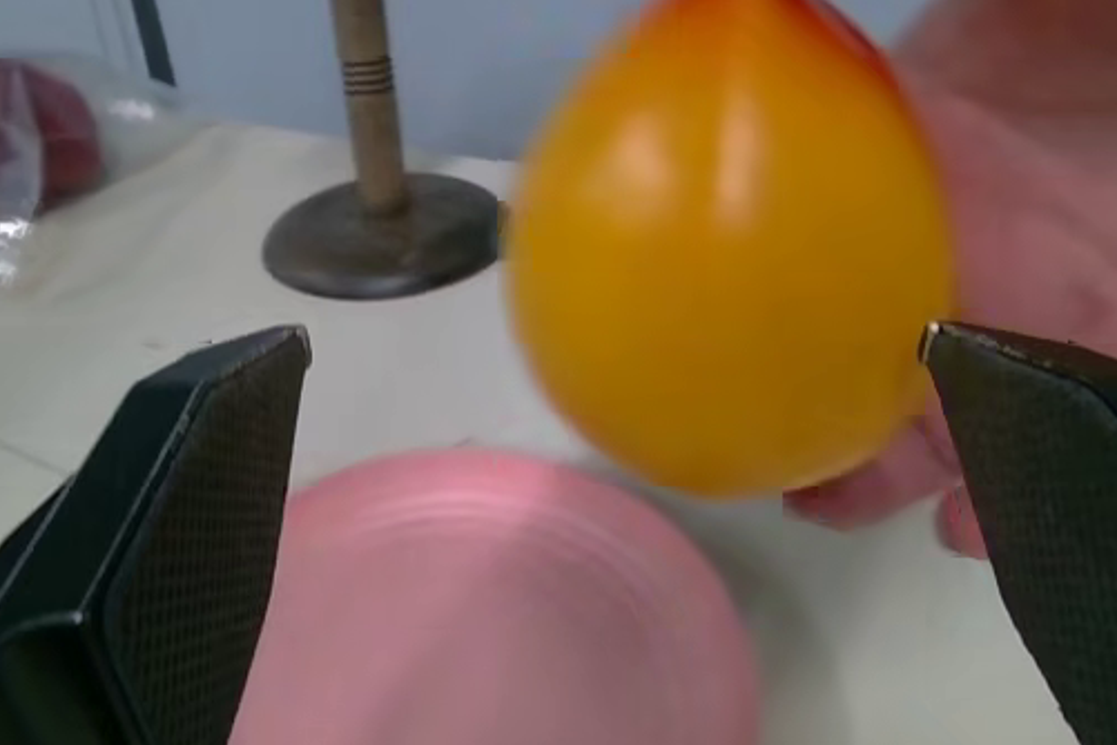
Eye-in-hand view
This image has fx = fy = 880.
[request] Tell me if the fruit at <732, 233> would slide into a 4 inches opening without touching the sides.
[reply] Yes
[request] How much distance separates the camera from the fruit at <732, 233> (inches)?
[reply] 4.1
